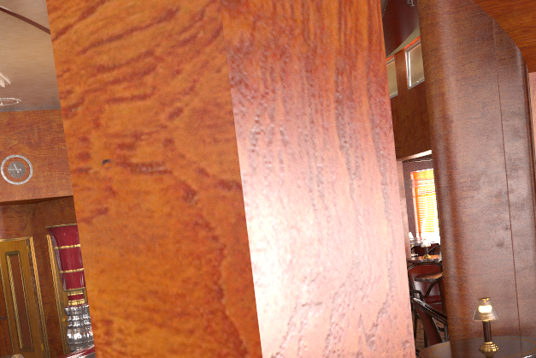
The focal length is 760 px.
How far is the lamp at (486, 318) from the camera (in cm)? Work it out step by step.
Edges: (485, 297), (486, 352)
True size ~ 27.2 cm
Size in pixels = sqrt((486 - 485)**2 + (352 - 297)**2) = 55 px
Depth = focal length * true size / size in pixels = 760 * 27.2 / 55 = 375.9 cm
